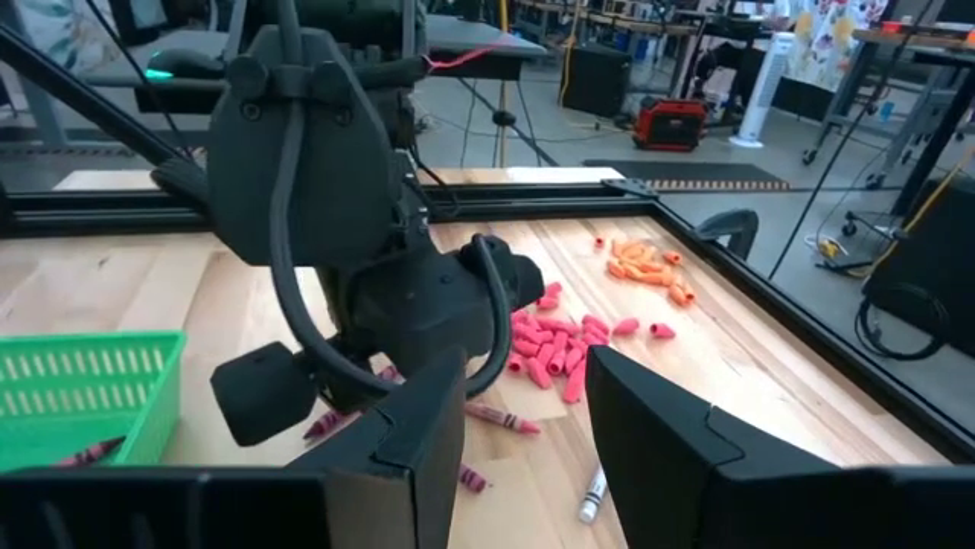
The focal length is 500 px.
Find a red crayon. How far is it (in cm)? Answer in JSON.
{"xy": [476, 482], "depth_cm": 28.7}
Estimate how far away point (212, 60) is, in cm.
81.8
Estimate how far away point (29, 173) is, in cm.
271.4
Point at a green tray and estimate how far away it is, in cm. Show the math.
Pixel: (89, 383)
Edge pixels: (89, 334), (93, 442)
Apparent span = sqrt((93 - 89)^2 + (442 - 334)^2) = 108 px
Physical span ≈ 6.5 cm
Distance from the camera = focal length * physical span / apparent span = 500 * 6.5 / 108 = 30.1 cm
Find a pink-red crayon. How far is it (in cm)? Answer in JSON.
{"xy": [479, 410], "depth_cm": 33.6}
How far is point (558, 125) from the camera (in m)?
4.01
